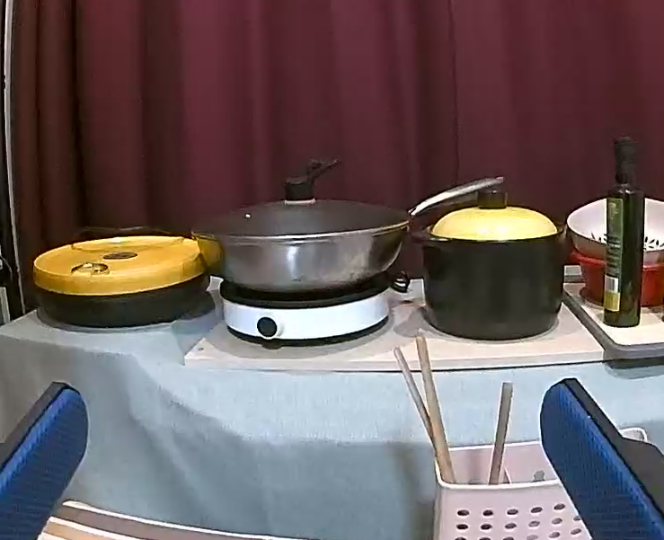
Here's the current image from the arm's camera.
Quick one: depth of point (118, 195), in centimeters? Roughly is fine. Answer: 118 cm
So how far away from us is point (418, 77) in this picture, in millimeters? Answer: 1105 mm
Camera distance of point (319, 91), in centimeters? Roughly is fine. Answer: 112 cm
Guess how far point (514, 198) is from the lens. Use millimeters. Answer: 1082 mm
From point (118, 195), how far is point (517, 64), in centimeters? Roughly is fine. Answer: 91 cm
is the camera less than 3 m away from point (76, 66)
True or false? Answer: true
